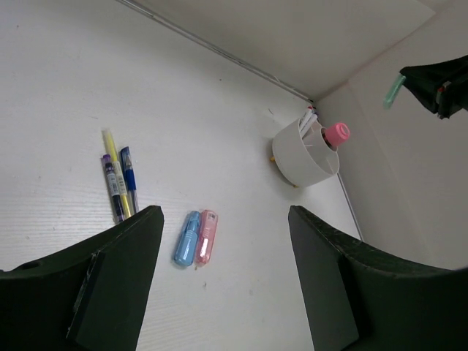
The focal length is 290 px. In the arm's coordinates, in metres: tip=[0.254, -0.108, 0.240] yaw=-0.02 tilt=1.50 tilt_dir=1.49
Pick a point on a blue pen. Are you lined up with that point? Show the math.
Blue pen: pixel (184, 255)
Where the gripper would land, going straight down: (85, 289)
Offset right in the image: about 0.108 m
Offset up in the image: about 0.058 m
Image right, in the arm's axes = (cos(yaw), sin(yaw)) = (cos(-0.02), sin(-0.02)) = (1.000, -0.020)
Image up, in the arm's axes = (-sin(yaw), cos(yaw)) = (0.020, 1.000)
Move = offset right * image right + offset up * image up = 0.108 * (1.000, -0.020) + 0.058 * (0.020, 1.000) = (0.109, 0.056) m
Goal = tip + move = (0.254, -0.108) + (0.109, 0.056) = (0.363, -0.052) m
Length of the move = sqrt(0.109^2 + 0.056^2) = 0.123 m
Lined up (within 0.02 m)? 0.123 >= 0.02, so no
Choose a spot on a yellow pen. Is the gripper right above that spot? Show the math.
Yellow pen: pixel (111, 149)
Where the gripper would land, going straight down: (85, 289)
Offset right in the image: about -0.018 m (measured parallel to the ground, though from here the point appears right of the landing spot)
Offset up in the image: about 0.176 m
Image right, in the arm's axes = (cos(yaw), sin(yaw)) = (cos(-0.02), sin(-0.02)) = (1.000, -0.020)
Image up, in the arm's axes = (-sin(yaw), cos(yaw)) = (0.020, 1.000)
Move = offset right * image right + offset up * image up = -0.018 * (1.000, -0.020) + 0.176 * (0.020, 1.000) = (-0.014, 0.176) m
Goal = tip + move = (0.254, -0.108) + (-0.014, 0.176) = (0.240, 0.068) m
Length of the move = sqrt((-0.014)^2 + 0.176^2) = 0.177 m
Lined up (within 0.02 m)? 0.177 >= 0.02, so no
